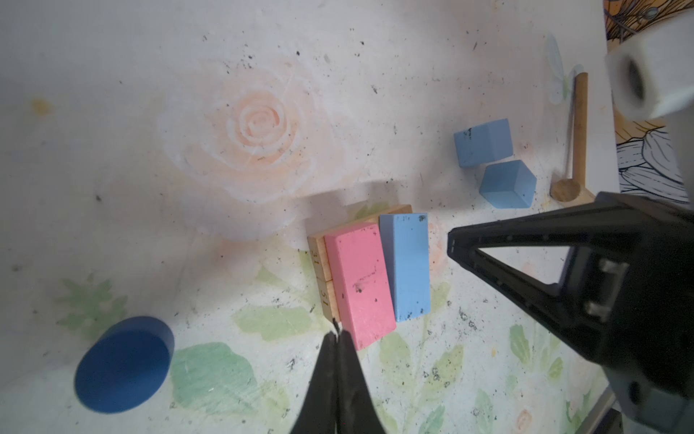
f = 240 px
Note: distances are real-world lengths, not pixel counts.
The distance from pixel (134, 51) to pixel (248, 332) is 0.141 m.
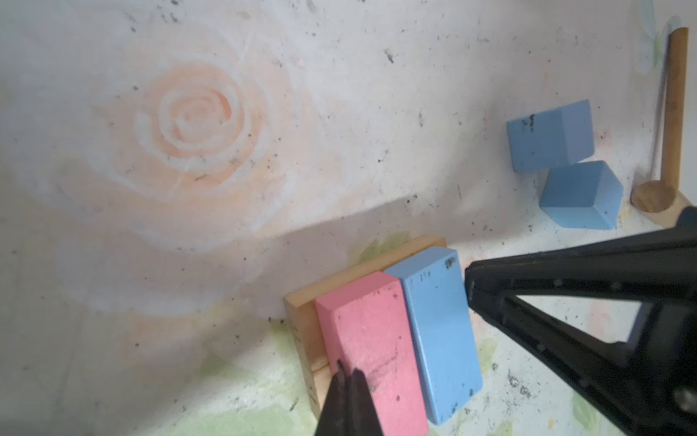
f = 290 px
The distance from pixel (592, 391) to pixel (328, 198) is 0.116 m.
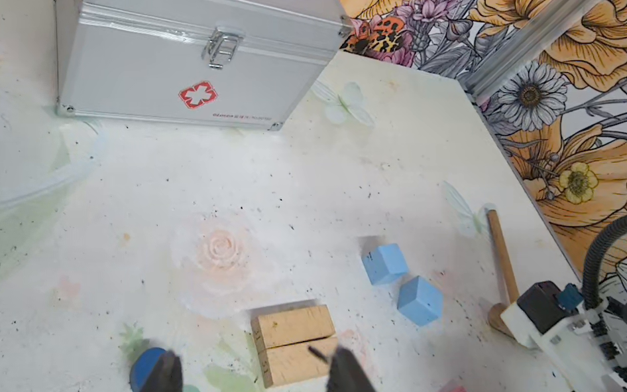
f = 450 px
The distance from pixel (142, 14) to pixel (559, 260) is 0.677 m.
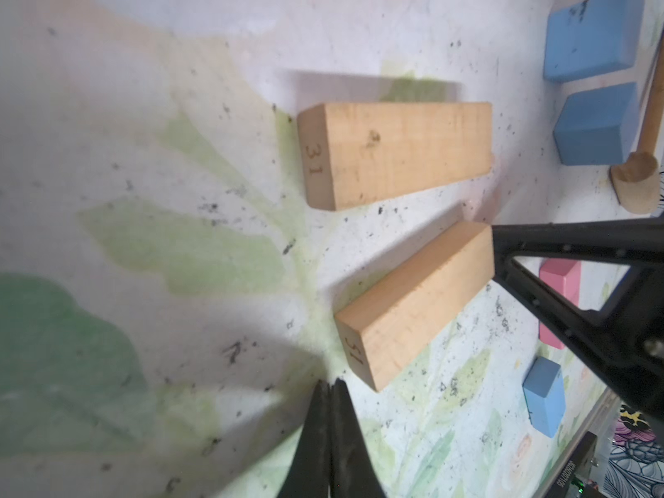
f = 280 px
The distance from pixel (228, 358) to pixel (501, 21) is 0.165 m.
